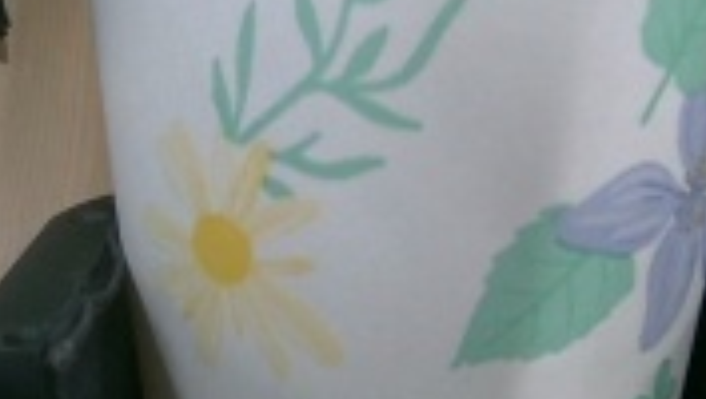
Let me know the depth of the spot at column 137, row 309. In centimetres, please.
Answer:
8.0cm
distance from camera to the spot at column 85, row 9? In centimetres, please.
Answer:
27.6cm
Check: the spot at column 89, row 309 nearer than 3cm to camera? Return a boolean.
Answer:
false
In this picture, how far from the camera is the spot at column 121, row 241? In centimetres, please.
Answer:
8.1cm
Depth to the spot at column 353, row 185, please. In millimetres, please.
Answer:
63mm
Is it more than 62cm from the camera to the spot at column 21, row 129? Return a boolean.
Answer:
false
